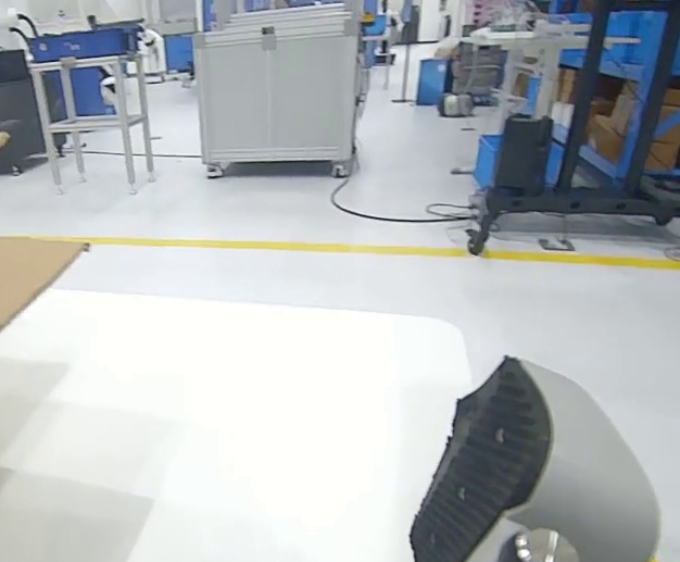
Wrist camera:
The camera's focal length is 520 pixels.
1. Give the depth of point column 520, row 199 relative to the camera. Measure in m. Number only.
2.329
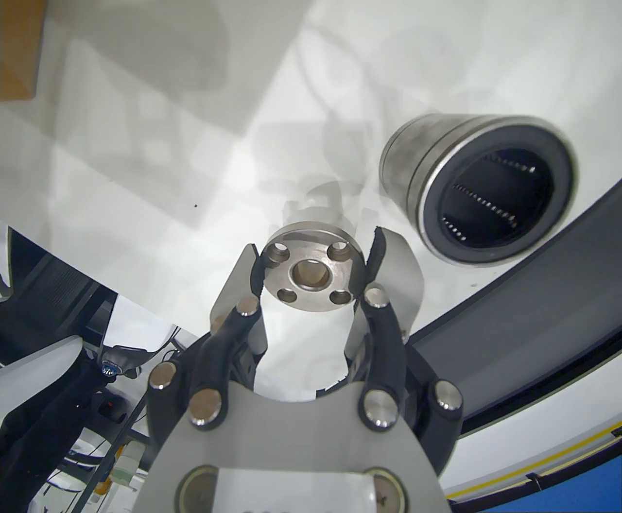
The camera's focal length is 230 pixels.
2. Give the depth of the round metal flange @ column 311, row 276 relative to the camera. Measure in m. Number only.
0.123
